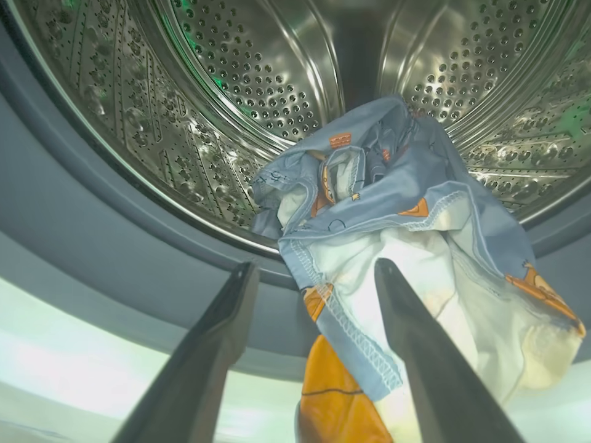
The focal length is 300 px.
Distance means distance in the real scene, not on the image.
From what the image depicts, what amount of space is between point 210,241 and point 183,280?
3.5 cm

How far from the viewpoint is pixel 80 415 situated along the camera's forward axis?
0.613 ft

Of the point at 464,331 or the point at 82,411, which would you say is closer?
the point at 464,331

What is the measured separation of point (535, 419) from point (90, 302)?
0.250m

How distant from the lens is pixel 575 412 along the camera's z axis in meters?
0.151

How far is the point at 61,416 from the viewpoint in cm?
18.3

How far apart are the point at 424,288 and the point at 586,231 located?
0.244 ft

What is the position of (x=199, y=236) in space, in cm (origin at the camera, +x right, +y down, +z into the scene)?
(-6.3, 1.0, 20.6)

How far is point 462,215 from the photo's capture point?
14.1 cm

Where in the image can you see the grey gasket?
(54, 203)

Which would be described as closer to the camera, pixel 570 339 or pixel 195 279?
pixel 570 339

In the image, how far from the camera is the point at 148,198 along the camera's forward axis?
20.5cm

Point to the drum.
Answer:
(238, 74)

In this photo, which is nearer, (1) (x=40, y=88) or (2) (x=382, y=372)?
(2) (x=382, y=372)

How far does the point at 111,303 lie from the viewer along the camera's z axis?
0.150 m

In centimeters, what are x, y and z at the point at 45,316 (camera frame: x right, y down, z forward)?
(-11.0, 4.2, 14.0)

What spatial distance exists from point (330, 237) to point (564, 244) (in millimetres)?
111

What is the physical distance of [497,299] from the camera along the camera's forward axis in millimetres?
125

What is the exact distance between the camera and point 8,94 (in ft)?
0.490
